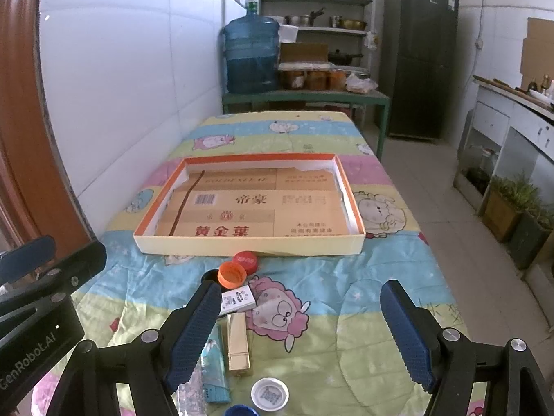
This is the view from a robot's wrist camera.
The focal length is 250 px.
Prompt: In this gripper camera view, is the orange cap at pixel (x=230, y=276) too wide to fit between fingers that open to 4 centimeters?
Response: No.

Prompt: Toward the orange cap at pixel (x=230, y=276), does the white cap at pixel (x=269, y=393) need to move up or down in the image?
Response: up

